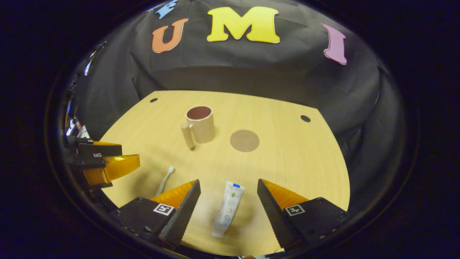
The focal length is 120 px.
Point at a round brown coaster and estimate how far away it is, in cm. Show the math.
Position in the image: (243, 139)
Edge pixels: (230, 140), (259, 140)
Size in pixels = 259 - 230 = 29 px
Physical size ~ 9.2 cm
Distance from the camera = focal length * physical size / size in pixels = 120 * 9.2 / 29 = 38.1 cm
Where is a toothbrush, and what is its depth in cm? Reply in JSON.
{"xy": [171, 170], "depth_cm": 25.3}
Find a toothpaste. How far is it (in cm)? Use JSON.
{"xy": [234, 190], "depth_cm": 22.4}
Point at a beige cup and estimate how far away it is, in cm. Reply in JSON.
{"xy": [198, 130], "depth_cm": 30.3}
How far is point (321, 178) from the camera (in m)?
0.247
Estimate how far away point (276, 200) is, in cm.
8.4
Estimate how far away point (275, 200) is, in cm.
8.4
